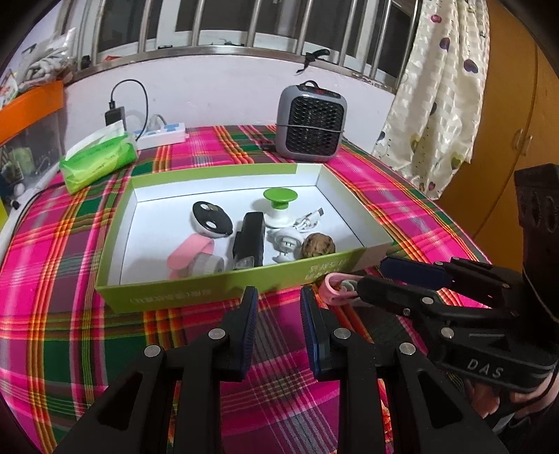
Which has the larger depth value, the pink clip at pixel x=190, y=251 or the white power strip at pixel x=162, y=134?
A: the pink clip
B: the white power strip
B

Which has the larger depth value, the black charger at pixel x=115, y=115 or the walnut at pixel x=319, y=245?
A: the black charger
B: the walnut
A

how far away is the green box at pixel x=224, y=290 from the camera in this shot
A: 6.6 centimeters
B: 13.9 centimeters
B

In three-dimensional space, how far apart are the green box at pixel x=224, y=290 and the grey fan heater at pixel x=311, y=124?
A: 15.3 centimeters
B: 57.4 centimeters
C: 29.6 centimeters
C

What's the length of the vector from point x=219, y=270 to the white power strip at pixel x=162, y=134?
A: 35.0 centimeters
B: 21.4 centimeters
A

